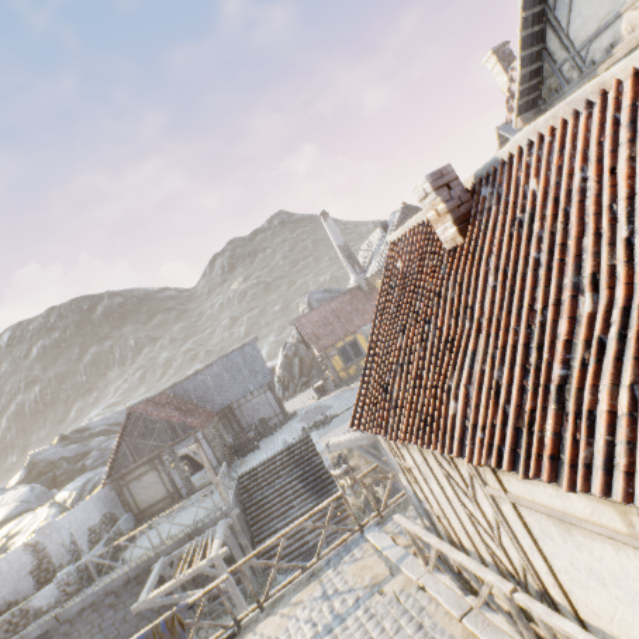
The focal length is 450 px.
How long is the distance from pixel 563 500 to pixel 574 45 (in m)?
10.5

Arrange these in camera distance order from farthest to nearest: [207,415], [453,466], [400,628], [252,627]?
[207,415]
[252,627]
[400,628]
[453,466]

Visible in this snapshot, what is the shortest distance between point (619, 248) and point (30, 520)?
31755 millimetres

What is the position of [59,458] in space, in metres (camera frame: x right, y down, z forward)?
(-22.75, 11.97, 39.63)

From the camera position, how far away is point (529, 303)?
16.8ft

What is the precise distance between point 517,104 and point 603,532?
10.5 meters

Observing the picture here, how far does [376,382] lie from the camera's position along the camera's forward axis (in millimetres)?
8721

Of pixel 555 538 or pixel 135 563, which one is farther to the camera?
pixel 135 563

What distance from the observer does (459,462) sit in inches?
239

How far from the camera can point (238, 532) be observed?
19.9 metres

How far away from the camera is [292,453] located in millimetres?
24051

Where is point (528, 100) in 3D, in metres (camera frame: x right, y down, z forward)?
(5.36, -5.66, 11.37)

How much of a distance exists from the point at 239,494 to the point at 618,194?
22.2m

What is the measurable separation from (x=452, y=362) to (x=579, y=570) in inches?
101

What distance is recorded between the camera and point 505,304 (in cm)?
550

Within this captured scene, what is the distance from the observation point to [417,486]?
796 centimetres

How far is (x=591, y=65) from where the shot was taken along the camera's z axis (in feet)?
33.1

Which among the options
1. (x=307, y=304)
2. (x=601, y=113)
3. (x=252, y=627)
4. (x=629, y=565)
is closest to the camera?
(x=629, y=565)

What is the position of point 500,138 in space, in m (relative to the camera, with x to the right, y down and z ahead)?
(11.73, -11.84, 28.89)

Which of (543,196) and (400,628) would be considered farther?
(400,628)

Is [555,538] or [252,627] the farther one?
[252,627]

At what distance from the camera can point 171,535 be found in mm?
20548

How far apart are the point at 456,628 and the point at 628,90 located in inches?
306
